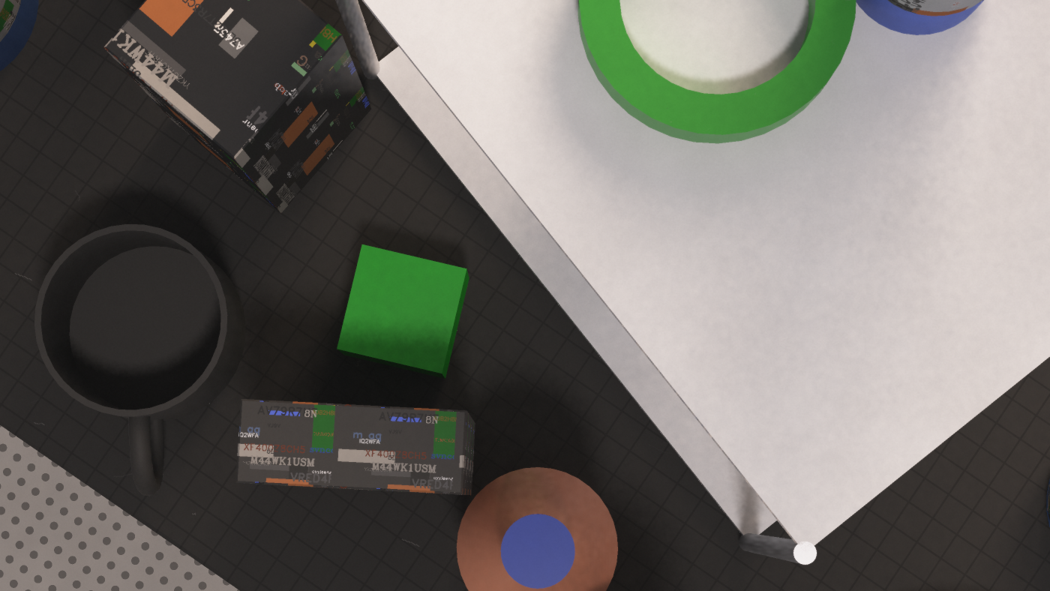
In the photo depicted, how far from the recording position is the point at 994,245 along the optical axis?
0.998m

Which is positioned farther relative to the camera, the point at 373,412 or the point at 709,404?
the point at 373,412

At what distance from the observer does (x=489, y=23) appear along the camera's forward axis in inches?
39.59

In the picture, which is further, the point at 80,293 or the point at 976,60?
the point at 80,293

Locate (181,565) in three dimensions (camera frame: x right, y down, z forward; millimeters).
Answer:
(-254, 200, 1880)

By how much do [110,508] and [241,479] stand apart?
33.03 inches

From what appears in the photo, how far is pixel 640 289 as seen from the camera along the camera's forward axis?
39.25 inches

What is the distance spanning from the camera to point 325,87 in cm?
111.6

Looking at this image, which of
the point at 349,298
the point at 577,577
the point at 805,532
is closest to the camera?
the point at 805,532

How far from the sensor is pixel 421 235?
49.52 inches

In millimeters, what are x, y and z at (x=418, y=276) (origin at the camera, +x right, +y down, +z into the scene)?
(-50, -9, 1205)

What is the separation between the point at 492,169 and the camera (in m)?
1.252

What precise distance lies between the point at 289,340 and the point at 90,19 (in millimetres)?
190

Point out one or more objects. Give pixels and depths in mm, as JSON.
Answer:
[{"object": "bottle", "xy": [537, 535], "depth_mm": 1024}]

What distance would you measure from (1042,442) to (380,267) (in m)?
0.338

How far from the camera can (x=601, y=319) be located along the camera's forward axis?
1246 mm

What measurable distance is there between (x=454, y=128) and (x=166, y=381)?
7.44 inches

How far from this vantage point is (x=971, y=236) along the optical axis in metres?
0.998
